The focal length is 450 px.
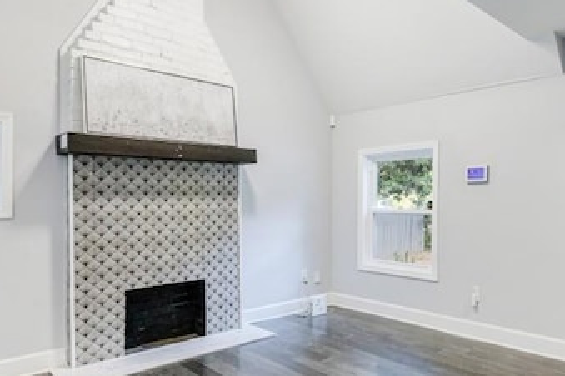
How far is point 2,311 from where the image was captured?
138 inches

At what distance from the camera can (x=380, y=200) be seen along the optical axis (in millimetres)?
5057

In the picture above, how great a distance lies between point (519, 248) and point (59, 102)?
381cm

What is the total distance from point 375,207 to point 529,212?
1873 millimetres

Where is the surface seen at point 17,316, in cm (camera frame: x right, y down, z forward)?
(-182, 93, 355)

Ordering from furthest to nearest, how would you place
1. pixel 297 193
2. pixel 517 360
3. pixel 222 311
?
pixel 297 193 > pixel 222 311 > pixel 517 360

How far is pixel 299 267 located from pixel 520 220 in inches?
97.2

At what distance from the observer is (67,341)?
3666 millimetres

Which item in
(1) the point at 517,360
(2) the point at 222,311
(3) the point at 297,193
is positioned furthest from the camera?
(3) the point at 297,193

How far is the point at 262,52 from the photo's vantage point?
4.83 meters

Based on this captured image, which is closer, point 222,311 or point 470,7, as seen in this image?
point 470,7

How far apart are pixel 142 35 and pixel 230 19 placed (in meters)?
1.00

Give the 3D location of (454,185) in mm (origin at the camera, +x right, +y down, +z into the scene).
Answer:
(1650, -25, 4044)

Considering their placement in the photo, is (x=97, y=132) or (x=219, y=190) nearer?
(x=97, y=132)

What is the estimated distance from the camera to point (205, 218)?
4292 mm

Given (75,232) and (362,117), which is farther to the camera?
(362,117)

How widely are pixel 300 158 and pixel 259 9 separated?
1603 mm

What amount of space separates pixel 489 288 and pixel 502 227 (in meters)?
0.57

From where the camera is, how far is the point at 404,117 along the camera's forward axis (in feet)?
14.9

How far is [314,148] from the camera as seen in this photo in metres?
5.27

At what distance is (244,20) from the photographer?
4717mm

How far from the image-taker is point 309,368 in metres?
3.33

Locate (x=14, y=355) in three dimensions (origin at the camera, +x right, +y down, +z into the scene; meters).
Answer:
(-1.83, 1.19, 3.53)
